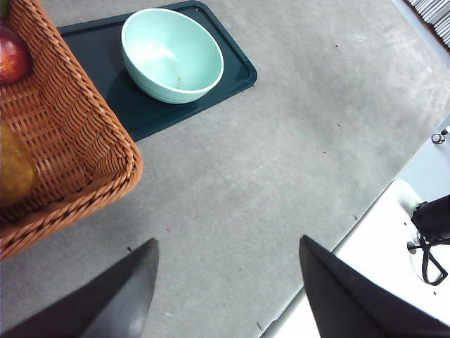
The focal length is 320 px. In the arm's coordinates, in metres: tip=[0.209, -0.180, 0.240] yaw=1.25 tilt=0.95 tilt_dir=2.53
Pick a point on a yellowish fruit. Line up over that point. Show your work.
Yellowish fruit: at (13, 172)
Spot straight below the gripper: (142, 314)
Offset right in the picture ≈ -0.110 m
Offset up in the picture ≈ 0.069 m
Picture right, in the arm's axes = (cos(yaw), sin(yaw)) = (cos(1.25), sin(1.25)) = (0.315, 0.949)
Picture up, in the arm's axes = (-sin(yaw), cos(yaw)) = (-0.949, 0.315)
Move = offset right × picture right + offset up × picture up = -0.110 × (0.315, 0.949) + 0.069 × (-0.949, 0.315) = (-0.100, -0.083) m
Goal = tip + move = (0.209, -0.180) + (-0.100, -0.083) = (0.109, -0.263) m
Length of the move = √((-0.100)² + (-0.083)²) = 0.130 m
Already lined up (within 0.02 m)? 0.130 ≥ 0.02, so no
